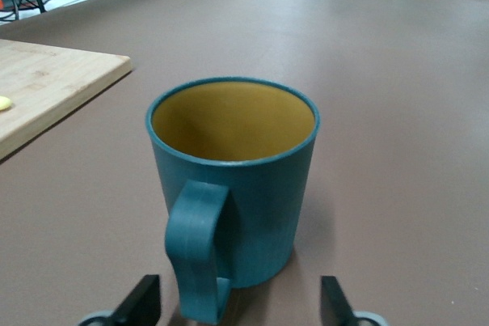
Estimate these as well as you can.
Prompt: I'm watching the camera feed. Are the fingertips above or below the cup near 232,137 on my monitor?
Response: below

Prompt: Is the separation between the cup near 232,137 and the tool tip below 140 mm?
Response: yes

